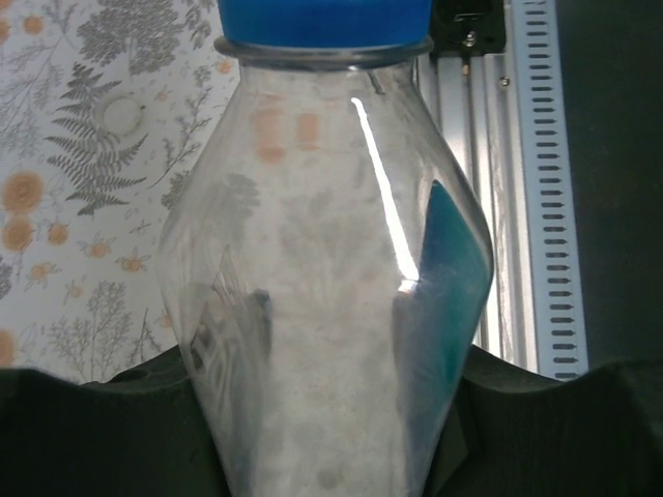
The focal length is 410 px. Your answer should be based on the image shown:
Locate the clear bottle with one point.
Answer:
(321, 269)

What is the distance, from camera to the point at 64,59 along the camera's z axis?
1.311 feet

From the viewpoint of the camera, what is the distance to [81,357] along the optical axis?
352 millimetres

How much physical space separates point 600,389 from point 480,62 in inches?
16.01

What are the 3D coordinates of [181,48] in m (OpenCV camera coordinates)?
(-0.143, -0.198, 0.395)

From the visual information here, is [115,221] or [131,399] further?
[115,221]

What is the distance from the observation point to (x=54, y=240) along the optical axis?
37.1 cm

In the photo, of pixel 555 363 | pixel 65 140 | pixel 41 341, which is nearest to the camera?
pixel 555 363

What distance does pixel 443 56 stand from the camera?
0.38 metres

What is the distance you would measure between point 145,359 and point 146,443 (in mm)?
329

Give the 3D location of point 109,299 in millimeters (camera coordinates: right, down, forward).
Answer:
(-195, 45, 359)

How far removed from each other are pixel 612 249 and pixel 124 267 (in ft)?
1.41

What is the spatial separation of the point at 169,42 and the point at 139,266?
0.22m

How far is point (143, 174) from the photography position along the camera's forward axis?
0.38m

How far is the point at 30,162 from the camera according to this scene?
38.4 cm

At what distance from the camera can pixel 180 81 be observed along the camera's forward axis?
389mm

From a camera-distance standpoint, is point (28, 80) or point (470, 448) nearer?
point (470, 448)

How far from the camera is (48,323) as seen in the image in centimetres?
35.9
